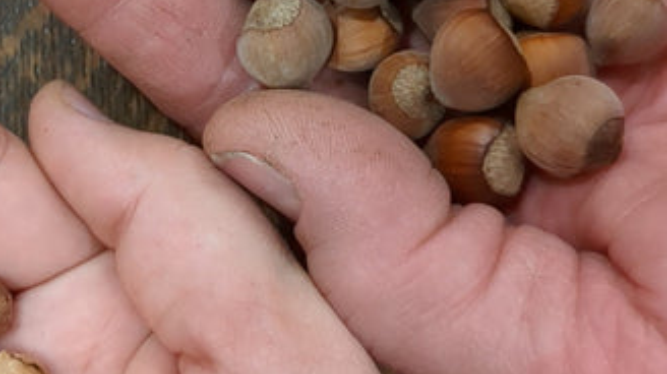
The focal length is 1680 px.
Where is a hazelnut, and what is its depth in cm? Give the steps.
Location: (570, 125)
Edge pixels: (517, 127), (623, 125)
Size in the image = √((623 − 517)² + (127 − 125)²) = 106 px
Real size ≈ 1.9 cm
Depth = focal length × real size ÷ size in the image = 1680 × 1.9 ÷ 106 = 30.1 cm
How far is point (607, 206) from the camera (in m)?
0.306
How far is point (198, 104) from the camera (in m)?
0.338
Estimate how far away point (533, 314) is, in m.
0.292
